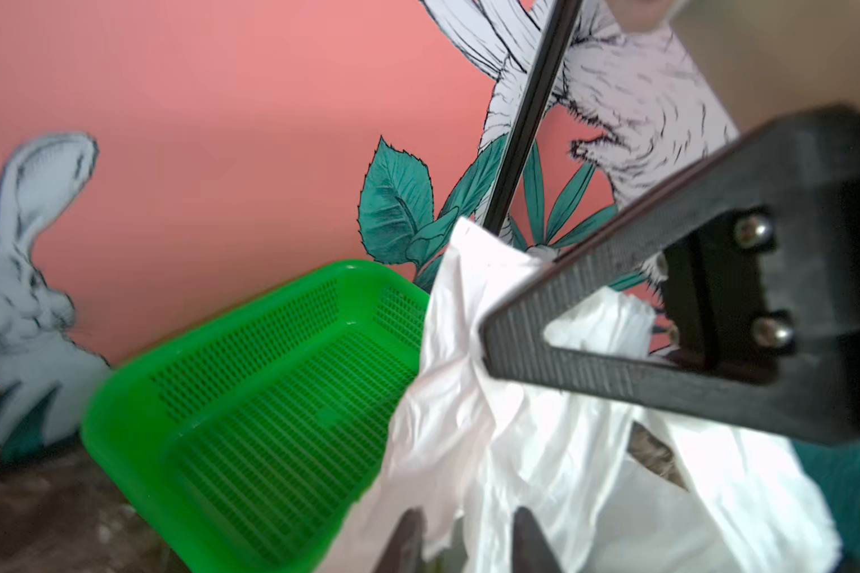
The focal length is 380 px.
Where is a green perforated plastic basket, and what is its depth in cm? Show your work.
Location: (236, 433)
Opposite edges: (153, 527), (418, 288)
Span in the image = sqrt((418 - 153)^2 + (527 - 288)^2) = 357 px
Actual span ≈ 37.5 cm
Depth = focal length * actual span / span in the image = 380 * 37.5 / 357 = 39.9 cm
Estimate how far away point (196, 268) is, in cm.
42.5
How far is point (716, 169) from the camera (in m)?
0.078
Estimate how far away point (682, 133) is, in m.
0.545
